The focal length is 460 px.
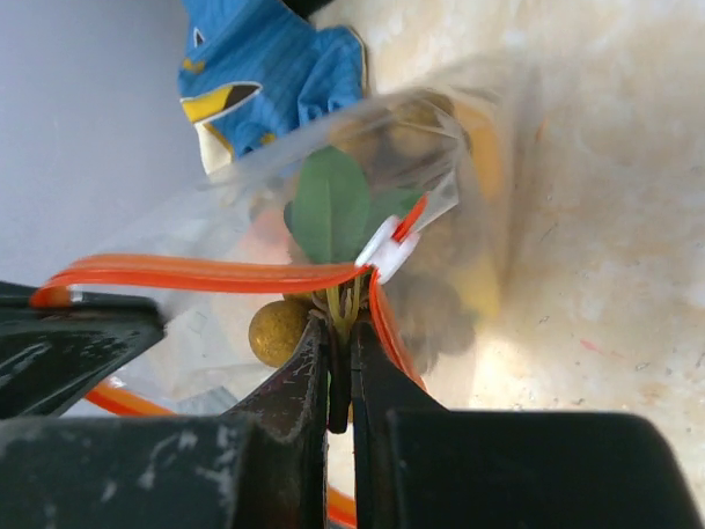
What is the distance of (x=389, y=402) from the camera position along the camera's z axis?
84 mm

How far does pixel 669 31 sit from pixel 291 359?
0.889 ft

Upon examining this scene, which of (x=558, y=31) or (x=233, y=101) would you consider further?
(x=233, y=101)

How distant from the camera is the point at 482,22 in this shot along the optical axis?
33.3 centimetres

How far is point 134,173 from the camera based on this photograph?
0.641 metres

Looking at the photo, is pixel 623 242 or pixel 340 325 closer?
pixel 340 325

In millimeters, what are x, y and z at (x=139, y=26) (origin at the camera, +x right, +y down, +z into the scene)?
(-284, -318, 608)

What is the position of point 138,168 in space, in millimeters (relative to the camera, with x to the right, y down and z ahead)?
(-302, -135, 642)

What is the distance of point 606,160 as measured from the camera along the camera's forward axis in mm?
264

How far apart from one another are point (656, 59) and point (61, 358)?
31.7cm

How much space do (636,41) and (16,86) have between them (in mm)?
635

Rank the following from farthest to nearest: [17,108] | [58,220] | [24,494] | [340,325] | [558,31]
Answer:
1. [58,220]
2. [17,108]
3. [558,31]
4. [340,325]
5. [24,494]

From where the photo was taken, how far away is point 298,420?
0.241 ft

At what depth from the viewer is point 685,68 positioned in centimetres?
23.5

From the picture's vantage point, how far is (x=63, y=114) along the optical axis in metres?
0.576

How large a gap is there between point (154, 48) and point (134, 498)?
71.9 cm

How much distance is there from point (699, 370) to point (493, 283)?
0.410ft

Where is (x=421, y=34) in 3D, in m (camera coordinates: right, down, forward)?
(0.058, -0.192, 0.378)

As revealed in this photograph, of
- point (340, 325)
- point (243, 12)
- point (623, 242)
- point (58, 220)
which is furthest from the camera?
point (58, 220)

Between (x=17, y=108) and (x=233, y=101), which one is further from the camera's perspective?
(x=17, y=108)

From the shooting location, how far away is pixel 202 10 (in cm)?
48.2

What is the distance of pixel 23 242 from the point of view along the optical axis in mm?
576
